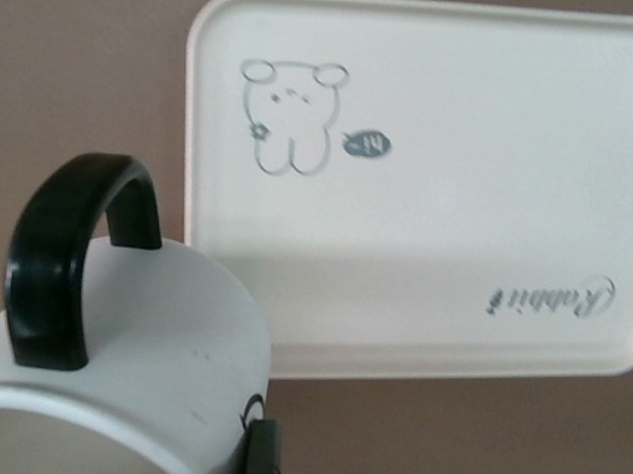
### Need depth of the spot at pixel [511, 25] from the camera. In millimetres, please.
approx. 335 millimetres

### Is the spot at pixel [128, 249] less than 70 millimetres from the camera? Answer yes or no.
no

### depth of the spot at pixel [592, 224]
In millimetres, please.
approx. 369 millimetres

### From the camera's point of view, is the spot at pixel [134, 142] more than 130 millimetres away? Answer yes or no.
yes

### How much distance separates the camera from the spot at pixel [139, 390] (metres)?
approx. 0.12 metres

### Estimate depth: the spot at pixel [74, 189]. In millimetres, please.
approx. 123 millimetres

